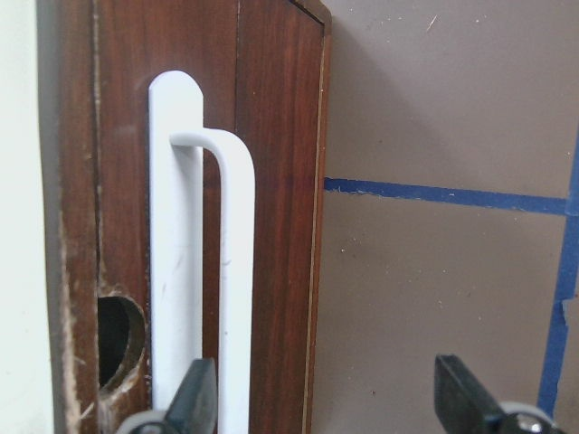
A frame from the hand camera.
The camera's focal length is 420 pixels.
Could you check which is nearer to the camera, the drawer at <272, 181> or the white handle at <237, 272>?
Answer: white handle
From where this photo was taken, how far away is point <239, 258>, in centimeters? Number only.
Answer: 15.7
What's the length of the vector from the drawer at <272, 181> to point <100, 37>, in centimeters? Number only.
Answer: 12.7
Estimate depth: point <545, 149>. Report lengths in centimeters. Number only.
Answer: 24.6
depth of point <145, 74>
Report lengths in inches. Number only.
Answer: 6.0
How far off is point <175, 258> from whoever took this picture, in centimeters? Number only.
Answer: 16.9
